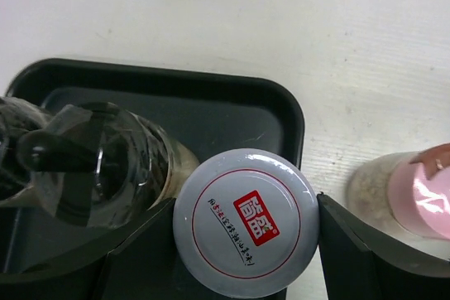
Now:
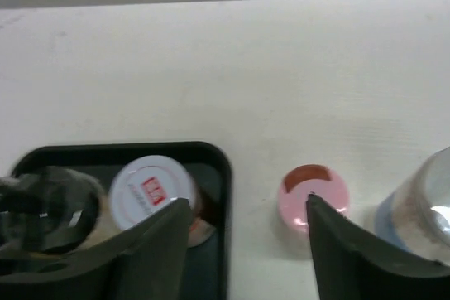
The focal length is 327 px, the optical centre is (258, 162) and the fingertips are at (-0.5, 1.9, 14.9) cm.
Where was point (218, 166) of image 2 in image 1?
[282, 115]
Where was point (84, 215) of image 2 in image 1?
[148, 187]
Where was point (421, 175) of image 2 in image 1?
out of view
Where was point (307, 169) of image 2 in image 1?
out of view
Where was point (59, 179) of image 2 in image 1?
[123, 128]
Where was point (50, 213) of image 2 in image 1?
[102, 170]
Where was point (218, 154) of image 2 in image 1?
[291, 101]
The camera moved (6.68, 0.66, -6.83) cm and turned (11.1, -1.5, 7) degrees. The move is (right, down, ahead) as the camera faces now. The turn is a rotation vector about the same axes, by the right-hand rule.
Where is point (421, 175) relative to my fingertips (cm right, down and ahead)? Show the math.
In image 1: out of view, so can't triangulate
Estimated depth: about 17.0 cm
Right of the camera = (x - centre x) * depth / focal length = (421 - 258) * 17.0 / 327 = 8.5 cm
Down from the camera = (y - centre y) * depth / focal length = (175 - 162) * 17.0 / 327 = 0.7 cm
Offset = (right, down, depth) - fingertips = (8.5, 0.7, 17.0) - (-0.5, 1.9, 14.9) = (9.0, -1.2, 2.1) cm
Between the fingers? no
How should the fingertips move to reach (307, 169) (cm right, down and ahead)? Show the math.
In image 1: out of view, so can't triangulate
Estimated depth: about 21.8 cm
Right of the camera = (x - centre x) * depth / focal length = (307 - 258) * 21.8 / 327 = 3.3 cm
Down from the camera = (y - centre y) * depth / focal length = (169 - 162) * 21.8 / 327 = 0.5 cm
Offset = (right, down, depth) - fingertips = (3.3, 0.5, 21.8) - (-0.5, 1.9, 14.9) = (3.8, -1.4, 6.9) cm
Between the fingers? no
